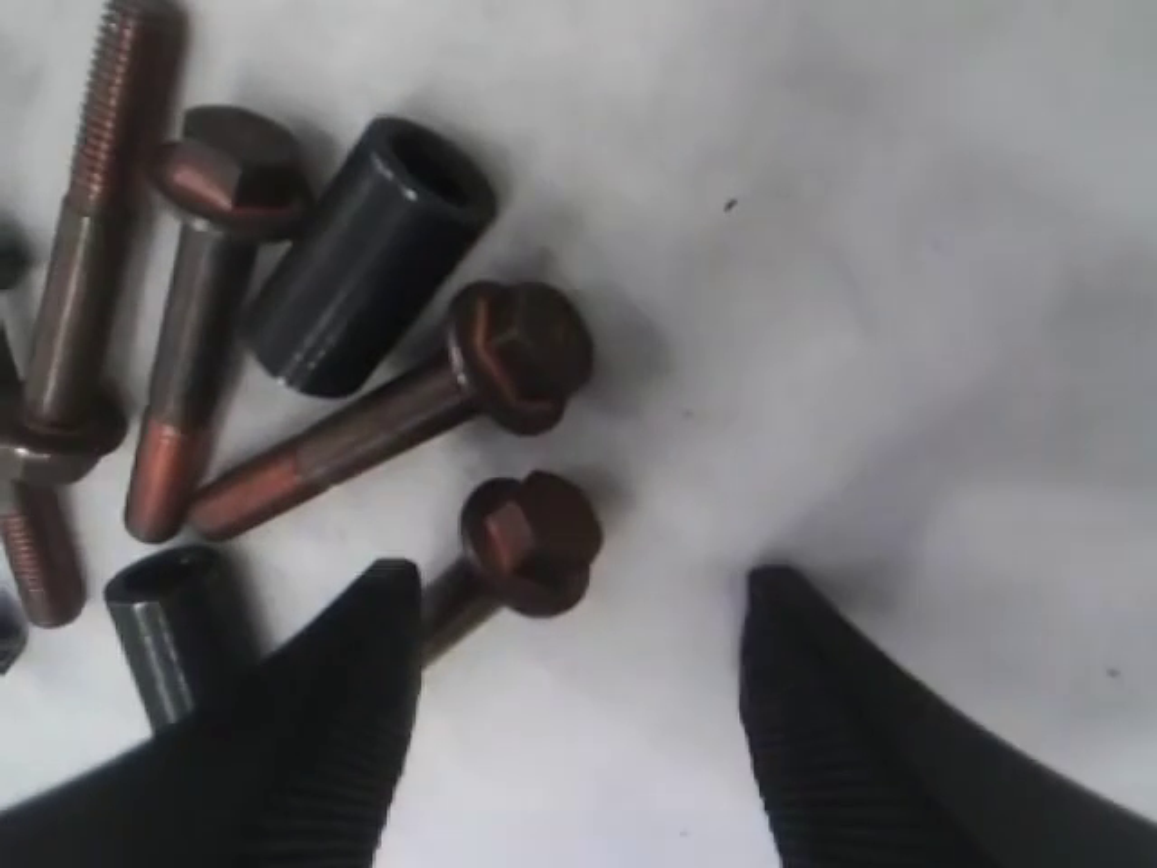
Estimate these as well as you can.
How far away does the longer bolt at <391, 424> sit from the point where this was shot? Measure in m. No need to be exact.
Roughly 0.12 m

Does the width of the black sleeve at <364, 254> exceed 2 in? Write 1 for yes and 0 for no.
0

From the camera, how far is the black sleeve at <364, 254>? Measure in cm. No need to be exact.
Roughly 10 cm

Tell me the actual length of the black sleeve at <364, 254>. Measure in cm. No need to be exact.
Roughly 4 cm

